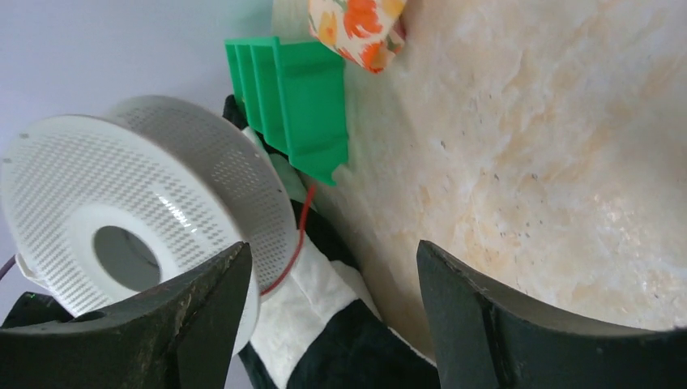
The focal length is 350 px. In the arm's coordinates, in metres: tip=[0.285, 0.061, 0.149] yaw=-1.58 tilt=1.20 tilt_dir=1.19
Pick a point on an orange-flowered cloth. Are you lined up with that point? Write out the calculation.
Orange-flowered cloth: pixel (356, 26)
Spot straight below the gripper: (558, 187)
Offset right in the image ~ -0.148 m
Offset up in the image ~ 0.073 m
Image right, in the arm's axes = (cos(yaw), sin(yaw)) = (cos(-1.58), sin(-1.58)) = (-0.009, -1.000)
Image up, in the arm's axes = (-sin(yaw), cos(yaw)) = (1.000, -0.009)
Move = offset right * image right + offset up * image up = -0.148 * (-0.009, -1.000) + 0.073 * (1.000, -0.009) = (0.074, 0.147) m
Target = tip + move = (0.285, 0.061) + (0.074, 0.147) = (0.359, 0.208) m
Distance to move = sqrt(0.074**2 + 0.147**2) = 0.165 m
Lined up (within 0.02 m)? 0.165 >= 0.02, so no
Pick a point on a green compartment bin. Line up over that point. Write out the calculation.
Green compartment bin: pixel (287, 76)
Spot straight below the gripper: (558, 187)
Offset right in the image ~ -0.269 m
Offset up in the image ~ 0.017 m
Image right, in the arm's axes = (cos(yaw), sin(yaw)) = (cos(-1.58), sin(-1.58)) = (-0.009, -1.000)
Image up, in the arm's axes = (-sin(yaw), cos(yaw)) = (1.000, -0.009)
Move = offset right * image right + offset up * image up = -0.269 * (-0.009, -1.000) + 0.017 * (1.000, -0.009) = (0.019, 0.269) m
Target = tip + move = (0.285, 0.061) + (0.019, 0.269) = (0.304, 0.330) m
Distance to move = sqrt(0.019**2 + 0.269**2) = 0.270 m
Lined up already (within 0.02 m)? 0.270 >= 0.02, so no
